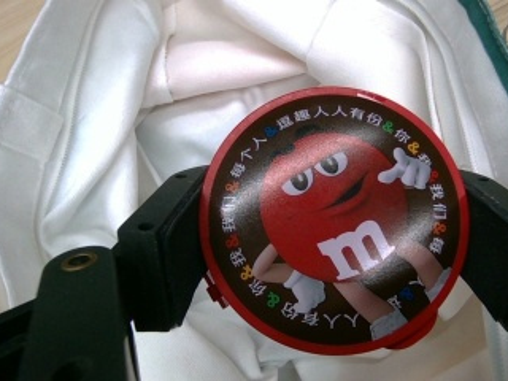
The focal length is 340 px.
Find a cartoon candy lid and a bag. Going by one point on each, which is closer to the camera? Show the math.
Cartoon candy lid: pixel (334, 210), depth ~ 8.2 cm
Bag: pixel (142, 75), depth ~ 19.7 cm
Comparison: 8.2 < 19.7
Answer: cartoon candy lid
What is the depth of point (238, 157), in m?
0.084
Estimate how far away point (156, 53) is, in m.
0.210
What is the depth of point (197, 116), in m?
0.226
